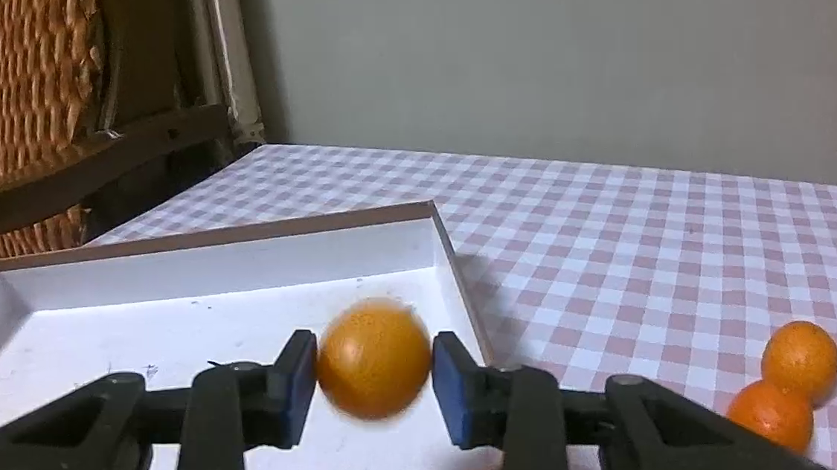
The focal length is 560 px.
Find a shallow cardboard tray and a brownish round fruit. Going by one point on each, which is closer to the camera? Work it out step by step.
Shallow cardboard tray: at (33, 329), depth ≈ 33.4 cm
Brownish round fruit: at (376, 356), depth ≈ 13.0 cm
Depths: 13.0 < 33.4
Answer: brownish round fruit
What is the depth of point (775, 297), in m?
0.257
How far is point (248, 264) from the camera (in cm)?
34.4
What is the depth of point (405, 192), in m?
0.491
